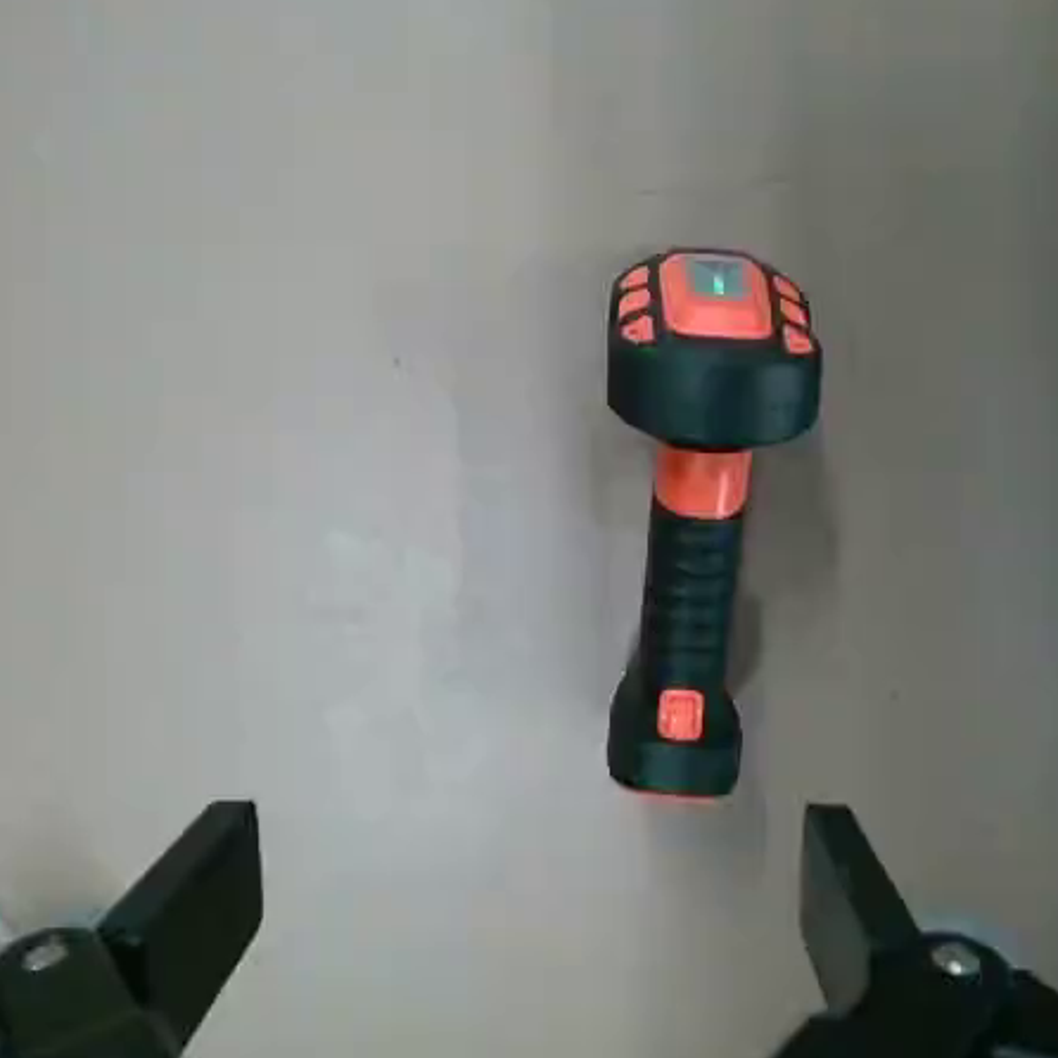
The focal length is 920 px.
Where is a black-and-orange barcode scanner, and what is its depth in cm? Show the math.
Location: (700, 513)
Endpoints: (714, 252), (714, 795)
Size in the image = 795 − 252 = 543 px
True size ≈ 19.8 cm
Depth = focal length × true size ÷ size in the image = 920 × 19.8 ÷ 543 = 33.5 cm
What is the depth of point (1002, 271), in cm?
36.6
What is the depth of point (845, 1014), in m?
0.097
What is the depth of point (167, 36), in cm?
36.2
